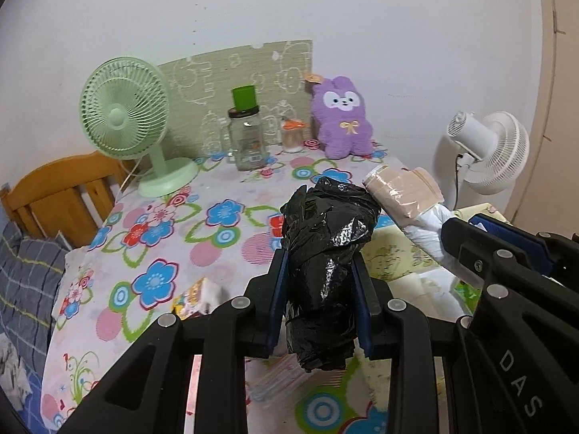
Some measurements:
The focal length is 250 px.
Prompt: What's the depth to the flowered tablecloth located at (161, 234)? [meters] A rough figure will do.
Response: Roughly 0.38 meters.

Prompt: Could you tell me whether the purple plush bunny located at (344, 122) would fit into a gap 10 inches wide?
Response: Yes

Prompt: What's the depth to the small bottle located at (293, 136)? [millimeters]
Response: About 599 millimeters from the camera.

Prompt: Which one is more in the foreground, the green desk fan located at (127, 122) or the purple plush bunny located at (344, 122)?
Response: Should be the green desk fan.

